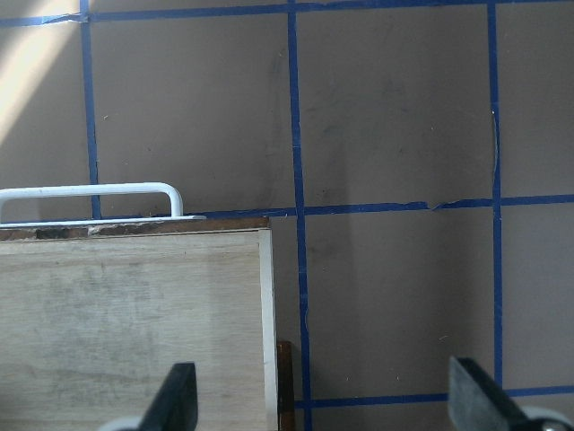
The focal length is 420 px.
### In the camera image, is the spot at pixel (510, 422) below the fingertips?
yes

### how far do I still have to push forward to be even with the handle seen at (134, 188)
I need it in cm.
19.9 cm

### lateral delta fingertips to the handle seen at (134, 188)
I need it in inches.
left by 5.7 in

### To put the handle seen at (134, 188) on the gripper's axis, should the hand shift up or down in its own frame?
up

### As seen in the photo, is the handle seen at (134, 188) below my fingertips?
no

